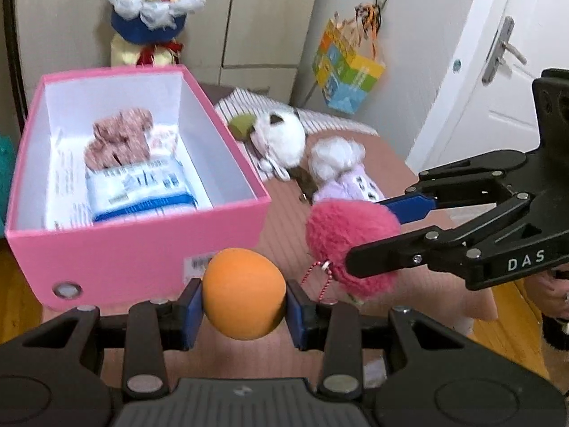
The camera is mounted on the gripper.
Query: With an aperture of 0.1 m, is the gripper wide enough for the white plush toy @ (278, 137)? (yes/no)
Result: Yes
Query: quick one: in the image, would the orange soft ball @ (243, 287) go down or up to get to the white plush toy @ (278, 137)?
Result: Up
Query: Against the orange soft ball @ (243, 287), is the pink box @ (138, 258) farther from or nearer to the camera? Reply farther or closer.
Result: Farther
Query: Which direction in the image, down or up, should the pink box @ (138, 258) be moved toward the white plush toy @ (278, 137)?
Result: Up
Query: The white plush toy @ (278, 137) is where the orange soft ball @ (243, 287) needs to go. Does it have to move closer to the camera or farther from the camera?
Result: Farther
